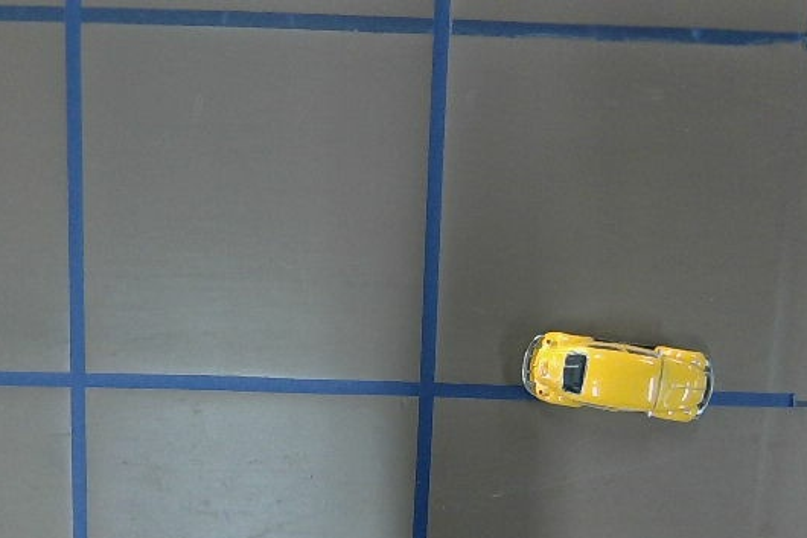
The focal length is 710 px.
Give the true size of the yellow toy car along its longest axis.
1) 3.2 centimetres
2) 1.7 centimetres
3) 6.2 centimetres
4) 12.0 centimetres
4) 12.0 centimetres

will need to grip the yellow toy car, how wide is it
1) 8.1 centimetres
2) 4.4 centimetres
2) 4.4 centimetres

